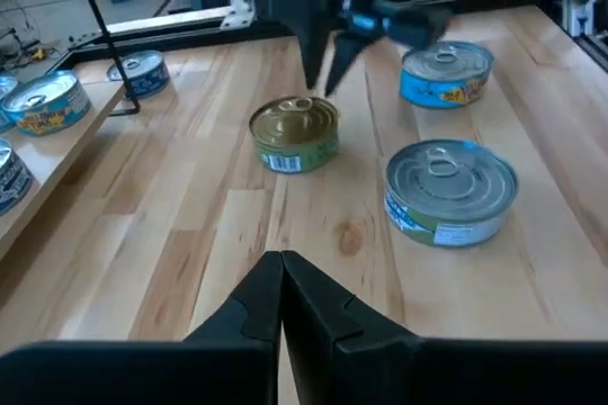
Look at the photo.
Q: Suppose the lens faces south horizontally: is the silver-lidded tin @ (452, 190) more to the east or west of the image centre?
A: west
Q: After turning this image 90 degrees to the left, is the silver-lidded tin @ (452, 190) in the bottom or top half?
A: top
